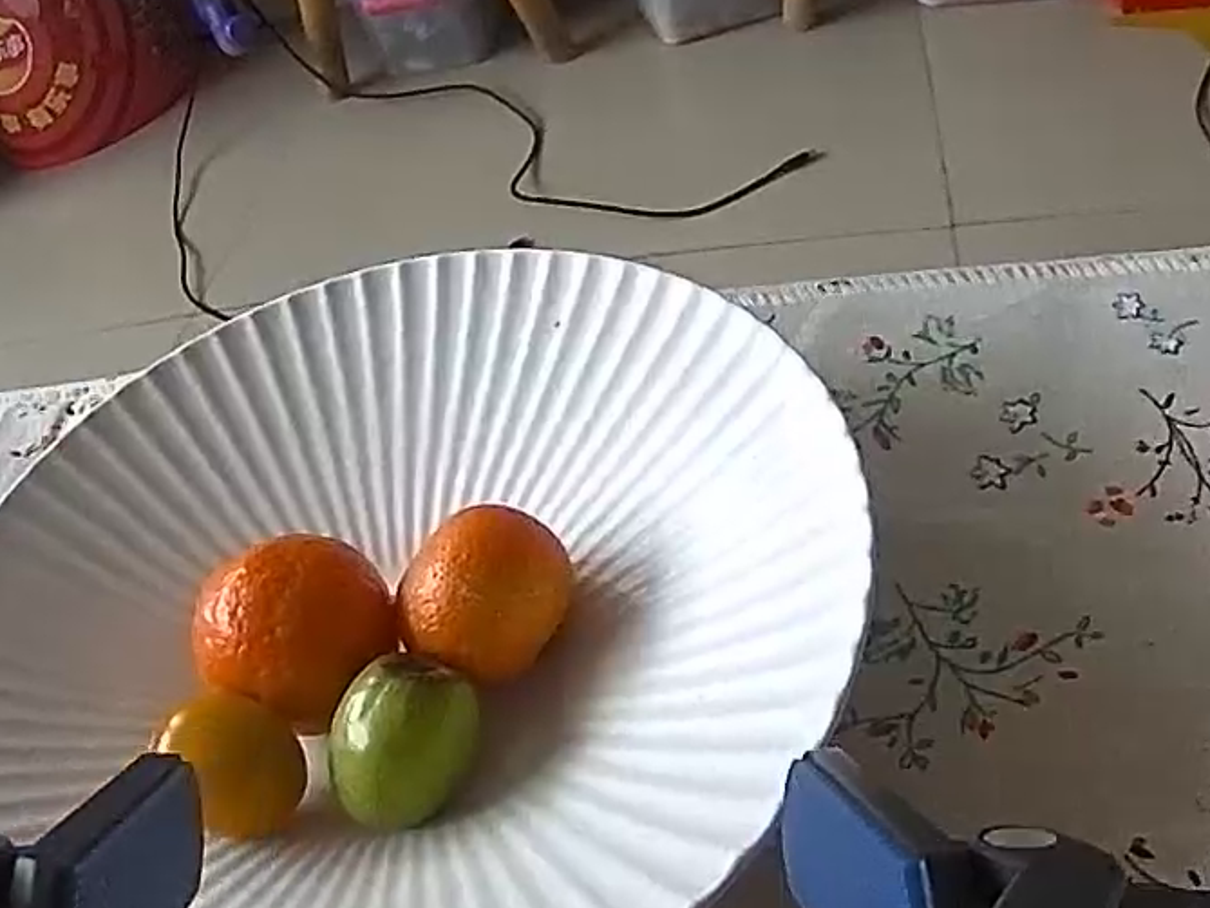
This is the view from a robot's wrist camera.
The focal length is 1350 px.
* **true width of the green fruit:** 2.7 cm
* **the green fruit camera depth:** 24.4 cm
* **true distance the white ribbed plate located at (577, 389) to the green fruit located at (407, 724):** 9.3 cm
